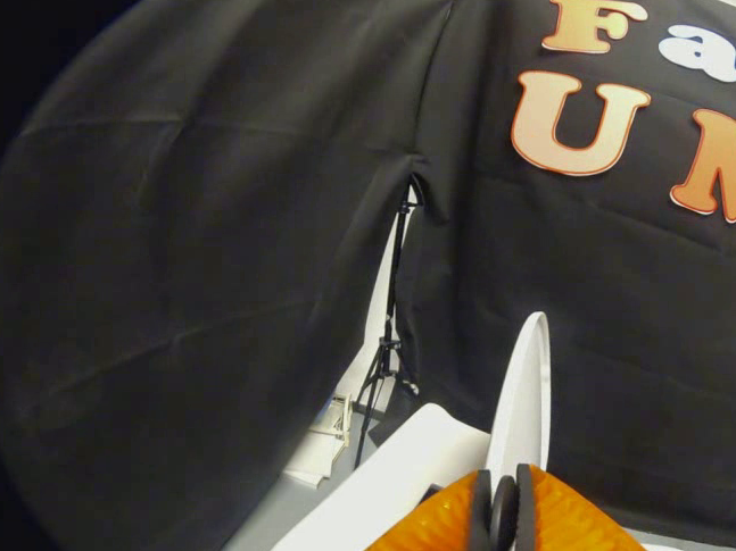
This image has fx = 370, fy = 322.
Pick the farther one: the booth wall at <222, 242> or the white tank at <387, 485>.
the booth wall
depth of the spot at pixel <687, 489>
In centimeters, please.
70.5 cm
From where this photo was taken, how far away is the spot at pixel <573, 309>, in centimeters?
95.8 cm
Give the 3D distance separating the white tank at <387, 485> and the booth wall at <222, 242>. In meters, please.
0.689 m
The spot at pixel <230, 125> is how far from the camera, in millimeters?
693 mm
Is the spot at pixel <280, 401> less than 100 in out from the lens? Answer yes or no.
yes
